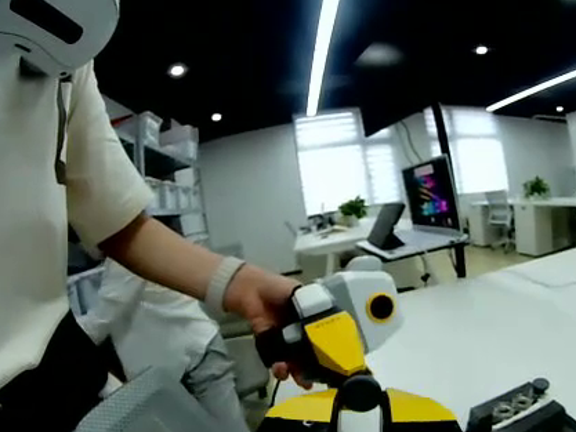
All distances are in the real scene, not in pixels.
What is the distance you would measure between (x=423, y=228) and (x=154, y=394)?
0.990m

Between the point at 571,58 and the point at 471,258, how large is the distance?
347.2cm

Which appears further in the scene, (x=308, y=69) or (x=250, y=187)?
(x=250, y=187)

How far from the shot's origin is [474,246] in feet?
13.427

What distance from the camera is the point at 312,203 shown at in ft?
15.518

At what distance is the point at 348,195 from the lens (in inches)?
184.10

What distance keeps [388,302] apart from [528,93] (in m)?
5.203

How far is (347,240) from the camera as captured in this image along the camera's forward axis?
2.174 metres

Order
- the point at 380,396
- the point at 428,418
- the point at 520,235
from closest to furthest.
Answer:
the point at 428,418 < the point at 380,396 < the point at 520,235

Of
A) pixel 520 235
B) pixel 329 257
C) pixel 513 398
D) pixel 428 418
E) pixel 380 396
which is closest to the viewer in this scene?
pixel 428 418

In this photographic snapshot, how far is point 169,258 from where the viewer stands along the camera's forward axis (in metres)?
0.326

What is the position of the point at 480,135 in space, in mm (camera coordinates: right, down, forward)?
(3327, -1575, 4323)

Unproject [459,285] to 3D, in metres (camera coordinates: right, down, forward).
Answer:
(0.436, 0.173, 0.645)

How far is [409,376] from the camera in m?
0.334

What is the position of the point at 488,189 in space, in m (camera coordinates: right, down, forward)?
(3.443, -0.566, 4.261)

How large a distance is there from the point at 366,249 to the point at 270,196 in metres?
3.863

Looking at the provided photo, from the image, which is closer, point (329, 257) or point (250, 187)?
point (329, 257)

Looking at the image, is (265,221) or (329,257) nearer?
(329,257)

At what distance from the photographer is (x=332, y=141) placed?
4.726m

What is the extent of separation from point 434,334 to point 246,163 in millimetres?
4589

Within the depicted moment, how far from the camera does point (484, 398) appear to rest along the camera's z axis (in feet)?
0.774

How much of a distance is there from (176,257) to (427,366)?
36.9cm

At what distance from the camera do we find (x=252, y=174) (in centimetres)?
476.7
